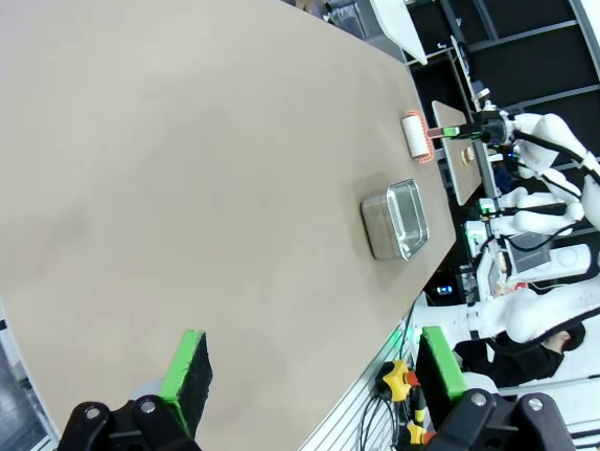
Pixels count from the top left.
**Question:** What's the camera-distance offset of point (448, 103) beyond point (270, 332)? Round it. Reply in plain English.
**Answer:** About 154 in.

**Question:** What depth does the camera see point (326, 93) at? Round it. Reply in plain English.
**Answer:** 24 in or so.

**Question:** Which one is less deep in the scene, point (395, 294) or point (289, 340)? Reply in plain English.
**Answer:** Going with point (289, 340).

**Question:** Say which is nearer to the lens: point (535, 5) or point (79, 190). Reply in plain English.
**Answer:** Going with point (79, 190).

